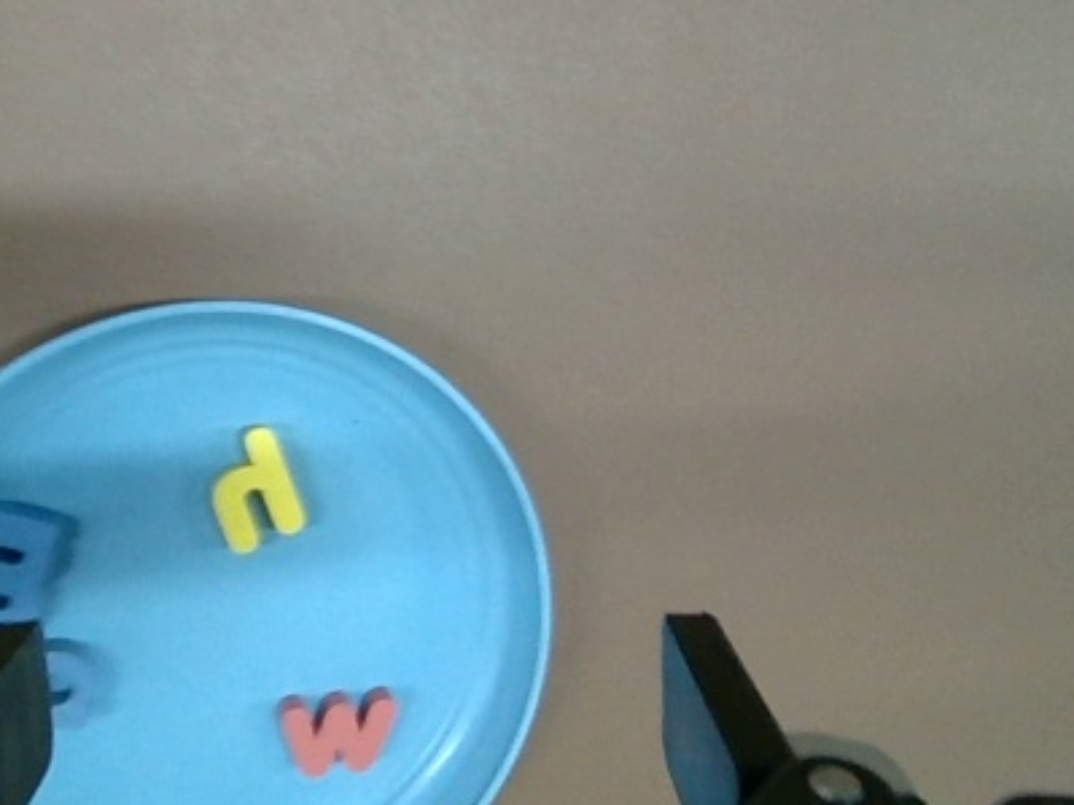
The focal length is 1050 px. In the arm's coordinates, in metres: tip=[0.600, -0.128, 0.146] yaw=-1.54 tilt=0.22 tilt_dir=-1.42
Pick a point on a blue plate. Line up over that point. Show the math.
Blue plate: pixel (87, 491)
Going straight down, the gripper lands at: (272, 410)
Gap right in the image ≈ -0.054 m
Gap up in the image ≈ -0.020 m
Image right, in the arm's axes = (cos(yaw), sin(yaw)) = (cos(-1.54), sin(-1.54)) = (0.031, -1.000)
Image up, in the arm's axes = (-sin(yaw), cos(yaw)) = (1.000, 0.031)
Move = gap right × image right + gap up × image up = -0.054 × (0.031, -1.000) + (-0.020) × (1.000, 0.031) = (-0.022, 0.053) m
New position = tip + move = (0.600, -0.128) + (-0.022, 0.053) = (0.578, -0.075) m
Length of the move = √((-0.022)² + 0.053²) = 0.057 m
Lined up already (within 0.02 m)? 0.057 ≥ 0.02, so no
